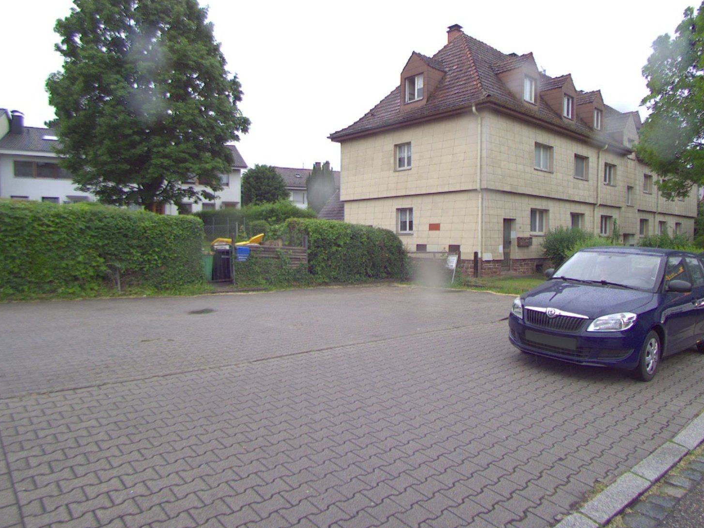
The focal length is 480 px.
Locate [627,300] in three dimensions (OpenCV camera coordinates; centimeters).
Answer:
(306, 39, 524)

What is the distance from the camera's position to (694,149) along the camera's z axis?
41.4 feet

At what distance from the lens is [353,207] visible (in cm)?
2275

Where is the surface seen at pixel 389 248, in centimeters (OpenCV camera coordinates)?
(142, -58, 1790)

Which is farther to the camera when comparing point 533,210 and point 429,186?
point 533,210

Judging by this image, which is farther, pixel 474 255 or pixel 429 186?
pixel 429 186

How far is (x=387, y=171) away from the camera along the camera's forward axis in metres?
20.7

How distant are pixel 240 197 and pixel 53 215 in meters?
33.9

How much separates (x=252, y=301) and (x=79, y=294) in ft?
12.9

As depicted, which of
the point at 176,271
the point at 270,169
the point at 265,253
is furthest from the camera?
the point at 270,169

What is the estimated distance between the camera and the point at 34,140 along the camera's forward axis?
39445 millimetres

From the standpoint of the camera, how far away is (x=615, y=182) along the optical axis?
25.2 m

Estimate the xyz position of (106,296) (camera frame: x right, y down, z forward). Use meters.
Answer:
(-5.70, 0.73, 11.32)

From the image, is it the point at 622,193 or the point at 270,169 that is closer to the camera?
the point at 622,193

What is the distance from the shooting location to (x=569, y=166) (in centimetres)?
2121

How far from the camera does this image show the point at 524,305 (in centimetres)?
585

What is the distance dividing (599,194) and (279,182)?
120 feet

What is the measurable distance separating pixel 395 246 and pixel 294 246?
4.54 m

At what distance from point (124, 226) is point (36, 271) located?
2.06 meters

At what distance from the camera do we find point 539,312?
217 inches

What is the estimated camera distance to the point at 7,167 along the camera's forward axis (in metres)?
37.3

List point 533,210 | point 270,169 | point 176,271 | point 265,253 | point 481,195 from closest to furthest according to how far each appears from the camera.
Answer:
point 176,271 < point 265,253 < point 481,195 < point 533,210 < point 270,169

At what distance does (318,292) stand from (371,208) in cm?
904
